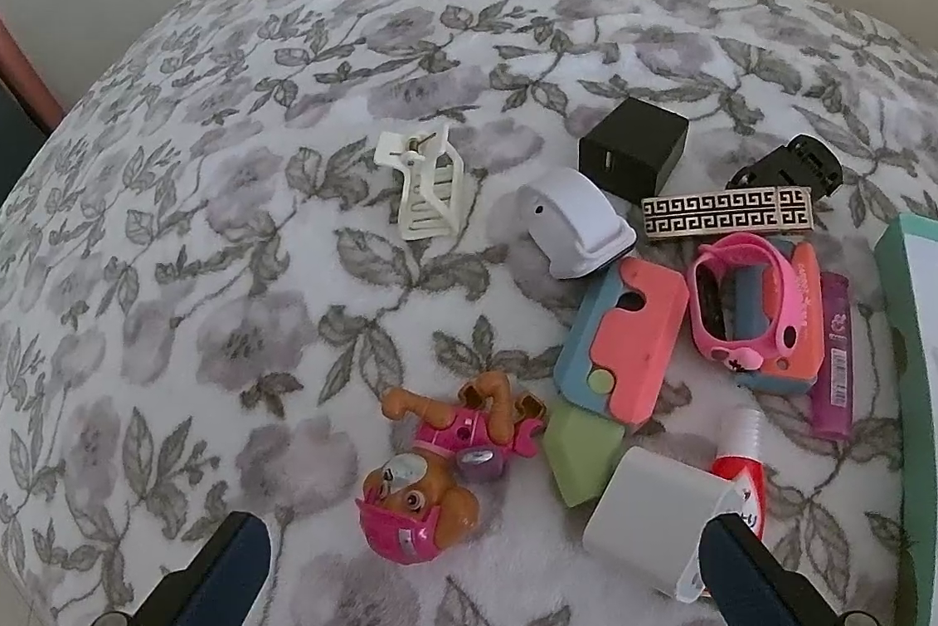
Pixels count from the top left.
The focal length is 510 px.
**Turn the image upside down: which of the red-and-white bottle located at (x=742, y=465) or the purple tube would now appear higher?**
The red-and-white bottle.

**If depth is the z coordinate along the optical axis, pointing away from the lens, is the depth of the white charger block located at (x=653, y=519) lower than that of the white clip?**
Yes.

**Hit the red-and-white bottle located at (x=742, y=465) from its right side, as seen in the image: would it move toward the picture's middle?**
Yes.

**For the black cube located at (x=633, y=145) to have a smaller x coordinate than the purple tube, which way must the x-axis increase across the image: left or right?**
Right.

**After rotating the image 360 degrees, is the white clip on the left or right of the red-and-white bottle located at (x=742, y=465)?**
Left.

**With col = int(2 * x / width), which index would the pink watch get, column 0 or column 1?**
Column 1.

